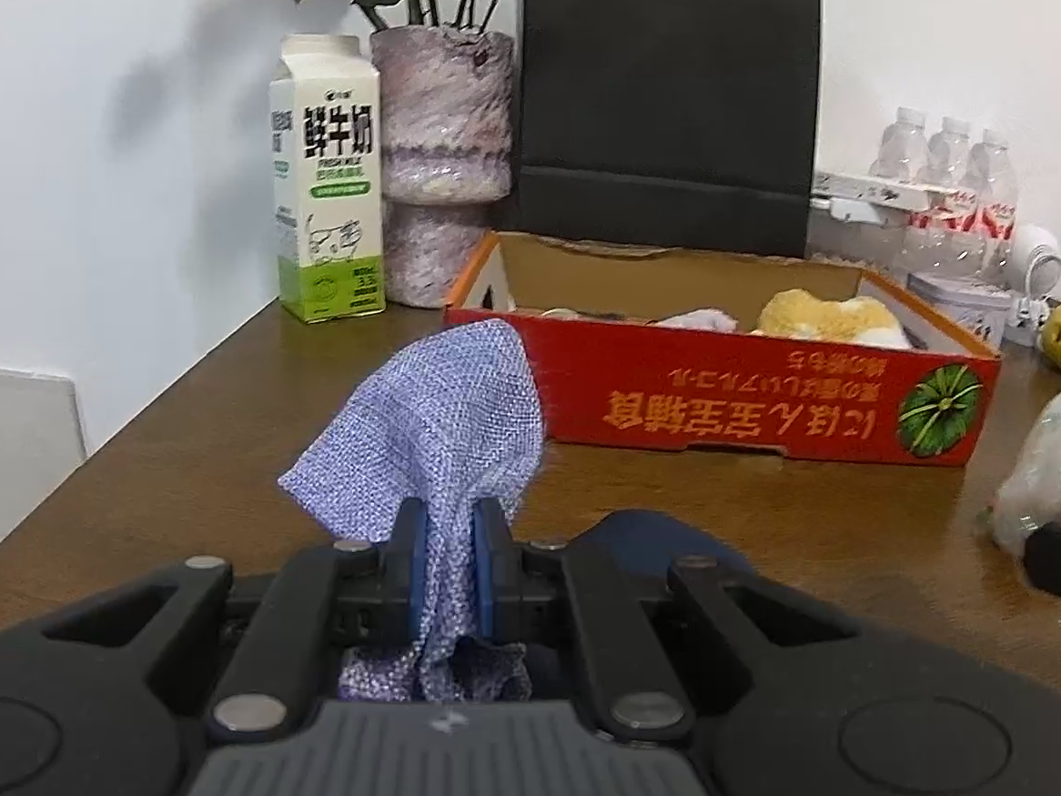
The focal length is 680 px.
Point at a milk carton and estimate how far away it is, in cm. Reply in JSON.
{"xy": [325, 87], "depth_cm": 49.4}
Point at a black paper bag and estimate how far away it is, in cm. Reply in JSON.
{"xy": [669, 79], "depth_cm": 50.5}
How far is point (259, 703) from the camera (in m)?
0.059
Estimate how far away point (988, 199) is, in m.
0.547
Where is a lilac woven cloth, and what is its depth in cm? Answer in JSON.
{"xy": [446, 424], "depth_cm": 17.8}
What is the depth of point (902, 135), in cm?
56.4
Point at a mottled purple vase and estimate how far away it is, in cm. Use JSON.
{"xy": [446, 83], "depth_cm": 51.5}
